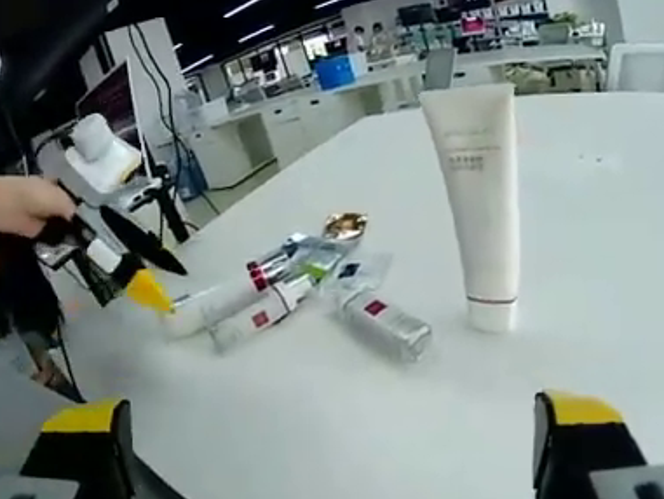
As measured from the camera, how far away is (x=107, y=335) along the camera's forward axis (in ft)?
1.49

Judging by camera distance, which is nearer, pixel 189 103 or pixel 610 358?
pixel 610 358

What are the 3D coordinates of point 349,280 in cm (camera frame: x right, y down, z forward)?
(1.9, 3.3, 40.1)

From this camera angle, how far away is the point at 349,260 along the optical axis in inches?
17.10

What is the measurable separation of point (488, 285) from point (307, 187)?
1.735ft

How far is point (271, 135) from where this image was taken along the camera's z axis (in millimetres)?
3193

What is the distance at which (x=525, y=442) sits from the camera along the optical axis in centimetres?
18.1

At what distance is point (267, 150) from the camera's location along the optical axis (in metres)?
4.01

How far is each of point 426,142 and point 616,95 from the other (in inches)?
24.57

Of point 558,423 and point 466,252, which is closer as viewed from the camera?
point 558,423

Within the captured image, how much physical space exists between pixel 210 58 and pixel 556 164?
19.253ft

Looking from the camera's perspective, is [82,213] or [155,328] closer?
[82,213]

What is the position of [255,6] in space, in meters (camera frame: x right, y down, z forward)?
(-1.206, -3.804, 4.746)

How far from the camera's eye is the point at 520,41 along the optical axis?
3.97m

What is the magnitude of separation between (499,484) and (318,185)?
625 mm

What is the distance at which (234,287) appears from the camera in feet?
1.31

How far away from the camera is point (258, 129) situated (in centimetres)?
387.7

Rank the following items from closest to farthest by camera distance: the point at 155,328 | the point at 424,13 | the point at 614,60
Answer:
1. the point at 155,328
2. the point at 614,60
3. the point at 424,13

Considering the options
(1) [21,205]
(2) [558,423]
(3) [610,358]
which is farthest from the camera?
(1) [21,205]

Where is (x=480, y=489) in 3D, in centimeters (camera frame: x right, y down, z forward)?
(8.6, 14.0, 16.7)

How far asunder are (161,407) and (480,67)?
2.44m

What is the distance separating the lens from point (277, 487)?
208 millimetres

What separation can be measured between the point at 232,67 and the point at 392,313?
5.96 m
